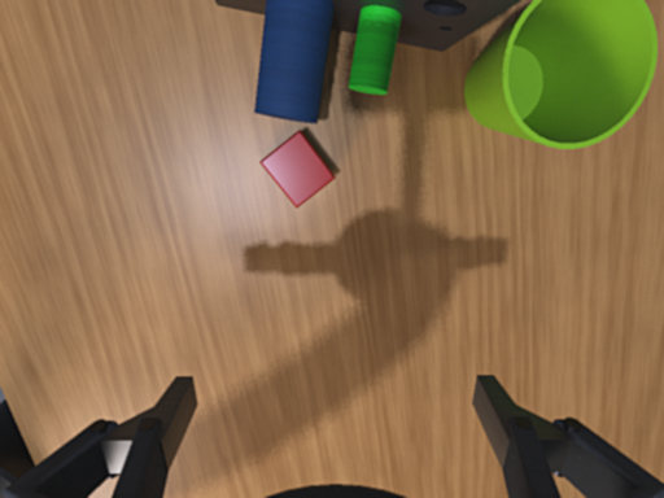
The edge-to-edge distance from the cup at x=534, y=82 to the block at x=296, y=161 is 105 mm.
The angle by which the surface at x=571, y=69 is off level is 80 degrees.
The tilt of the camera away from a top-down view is 16 degrees.
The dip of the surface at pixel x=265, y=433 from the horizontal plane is 0 degrees.
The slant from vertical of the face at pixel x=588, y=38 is 10 degrees.
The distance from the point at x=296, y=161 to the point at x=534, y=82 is 184 mm.
